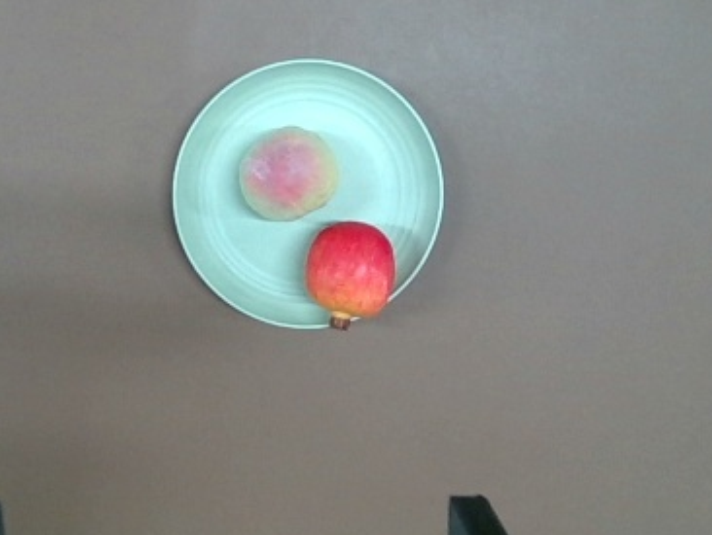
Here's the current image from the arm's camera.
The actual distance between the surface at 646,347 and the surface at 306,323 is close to 30.3 cm.
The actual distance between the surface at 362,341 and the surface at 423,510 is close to 17.3 cm.
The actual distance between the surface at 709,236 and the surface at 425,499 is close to 34.1 cm.
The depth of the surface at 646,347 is 69.6 cm.
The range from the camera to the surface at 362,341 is 67.5 cm.
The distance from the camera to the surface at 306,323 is 65.0 cm.
